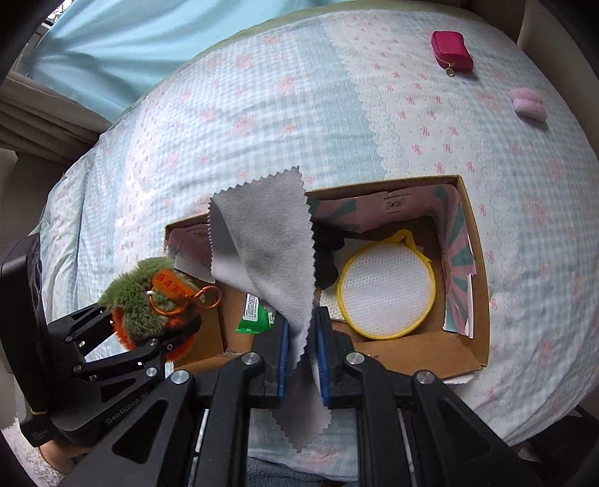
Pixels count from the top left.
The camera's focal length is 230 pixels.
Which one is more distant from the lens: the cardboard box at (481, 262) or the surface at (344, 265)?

surface at (344, 265)

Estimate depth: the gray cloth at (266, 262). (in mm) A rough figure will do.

99

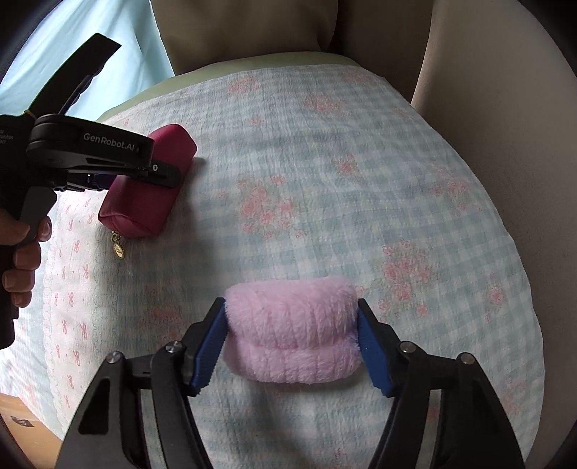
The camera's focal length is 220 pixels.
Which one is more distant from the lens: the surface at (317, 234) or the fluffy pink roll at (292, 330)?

surface at (317, 234)

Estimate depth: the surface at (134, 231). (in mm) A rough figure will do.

142

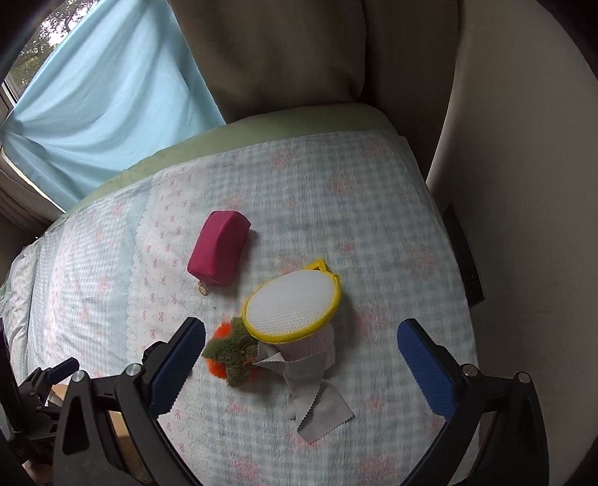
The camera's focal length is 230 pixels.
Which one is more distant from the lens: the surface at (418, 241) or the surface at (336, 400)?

surface at (418, 241)

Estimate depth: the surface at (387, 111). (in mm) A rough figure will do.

440

